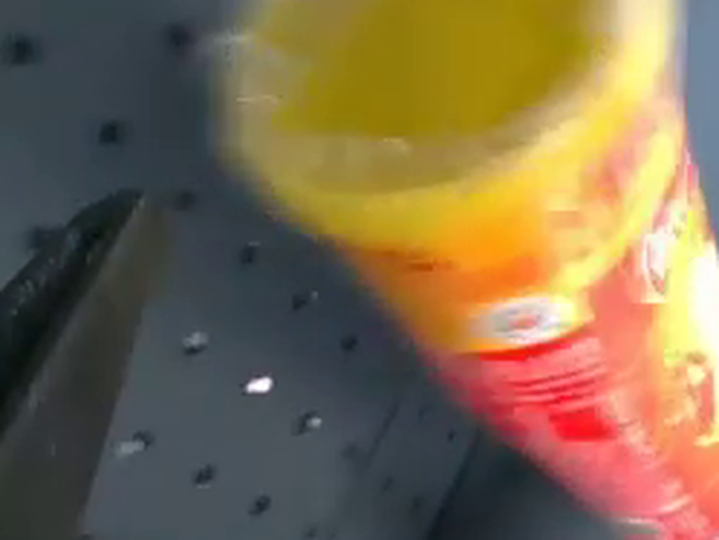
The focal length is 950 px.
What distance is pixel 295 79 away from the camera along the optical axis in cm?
12.9

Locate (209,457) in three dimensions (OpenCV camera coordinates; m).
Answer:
(-0.036, 0.046, 0.232)

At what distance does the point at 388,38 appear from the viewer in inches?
5.16

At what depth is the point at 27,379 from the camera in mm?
92

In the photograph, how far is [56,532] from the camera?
9.6 cm

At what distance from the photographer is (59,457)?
0.314 ft

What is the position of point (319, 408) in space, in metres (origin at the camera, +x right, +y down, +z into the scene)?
(-0.010, 0.038, 0.260)

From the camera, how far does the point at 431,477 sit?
31.3 centimetres

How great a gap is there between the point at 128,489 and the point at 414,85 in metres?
0.128

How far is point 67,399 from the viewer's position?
0.097 meters

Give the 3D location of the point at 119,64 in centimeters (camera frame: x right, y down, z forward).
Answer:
(-4.6, -4.0, 19.0)

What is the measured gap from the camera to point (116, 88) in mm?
190

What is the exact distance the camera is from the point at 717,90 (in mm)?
363

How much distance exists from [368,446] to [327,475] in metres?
0.017

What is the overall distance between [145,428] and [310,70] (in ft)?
0.371

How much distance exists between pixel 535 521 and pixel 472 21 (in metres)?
0.218
